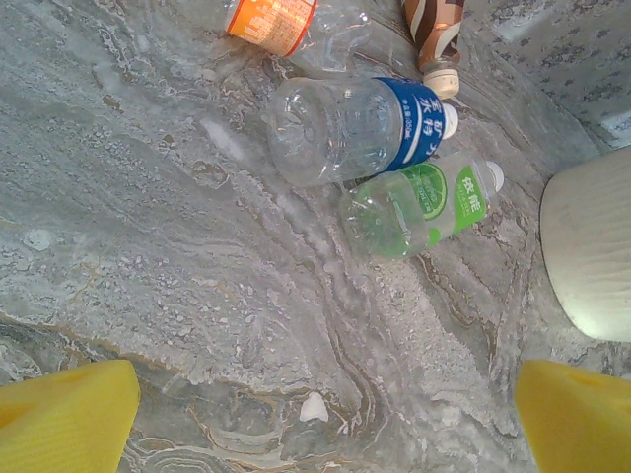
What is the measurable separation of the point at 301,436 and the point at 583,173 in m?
0.418

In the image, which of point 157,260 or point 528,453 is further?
point 528,453

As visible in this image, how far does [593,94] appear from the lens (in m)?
0.570

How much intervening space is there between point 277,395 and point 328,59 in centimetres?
21.3

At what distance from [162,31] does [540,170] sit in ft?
1.473

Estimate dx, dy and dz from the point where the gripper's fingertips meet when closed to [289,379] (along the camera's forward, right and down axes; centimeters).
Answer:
(14.5, -2.0, 5.3)

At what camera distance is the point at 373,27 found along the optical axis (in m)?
0.350

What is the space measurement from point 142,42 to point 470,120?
1.063 ft

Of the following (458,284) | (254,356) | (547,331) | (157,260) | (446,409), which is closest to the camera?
(157,260)

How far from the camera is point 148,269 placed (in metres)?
0.205

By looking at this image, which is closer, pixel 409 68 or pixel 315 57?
pixel 315 57

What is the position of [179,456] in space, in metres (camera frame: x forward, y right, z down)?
(0.196, -0.072, 0.112)

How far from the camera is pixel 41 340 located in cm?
17.4

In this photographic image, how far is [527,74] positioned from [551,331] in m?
0.358

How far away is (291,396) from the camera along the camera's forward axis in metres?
0.236

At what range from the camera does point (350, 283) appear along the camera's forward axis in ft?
0.916

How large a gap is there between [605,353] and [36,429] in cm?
59.6

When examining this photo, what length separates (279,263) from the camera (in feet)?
0.819

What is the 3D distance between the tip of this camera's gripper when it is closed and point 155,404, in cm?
14.1

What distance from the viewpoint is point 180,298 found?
0.211 meters

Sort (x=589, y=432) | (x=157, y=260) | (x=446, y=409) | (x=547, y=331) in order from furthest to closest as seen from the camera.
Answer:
1. (x=547, y=331)
2. (x=446, y=409)
3. (x=157, y=260)
4. (x=589, y=432)

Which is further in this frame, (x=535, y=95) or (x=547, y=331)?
(x=535, y=95)

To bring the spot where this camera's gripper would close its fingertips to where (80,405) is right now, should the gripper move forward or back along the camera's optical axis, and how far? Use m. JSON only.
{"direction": "back", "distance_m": 0.019}

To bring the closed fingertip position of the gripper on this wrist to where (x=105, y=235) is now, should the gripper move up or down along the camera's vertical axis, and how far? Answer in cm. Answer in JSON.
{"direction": "up", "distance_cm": 3.6}

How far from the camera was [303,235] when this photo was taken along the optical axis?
26.4cm

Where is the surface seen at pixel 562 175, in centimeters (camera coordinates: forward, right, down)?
(47.0, 29.7, -7.5)

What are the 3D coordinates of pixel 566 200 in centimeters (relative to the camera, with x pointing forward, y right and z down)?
(43.1, 27.7, -4.1)
